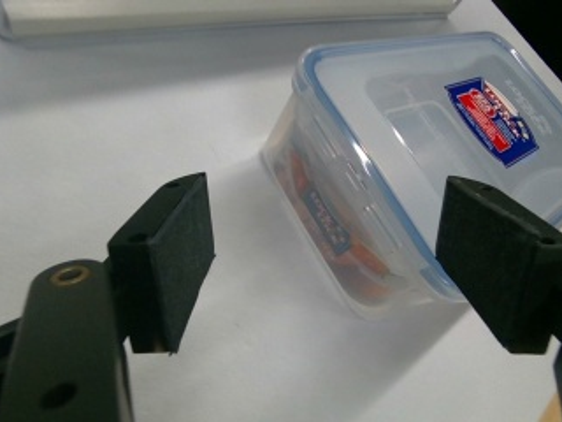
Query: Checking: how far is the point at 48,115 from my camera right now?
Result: ~17.9 cm.
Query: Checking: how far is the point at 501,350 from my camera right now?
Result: ~21.6 cm.
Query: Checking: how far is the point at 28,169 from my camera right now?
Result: ~16.5 cm.
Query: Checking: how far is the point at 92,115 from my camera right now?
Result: ~18.7 cm.
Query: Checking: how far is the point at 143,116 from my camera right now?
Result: ~19.7 cm.
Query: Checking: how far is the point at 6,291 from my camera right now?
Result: ~14.2 cm.
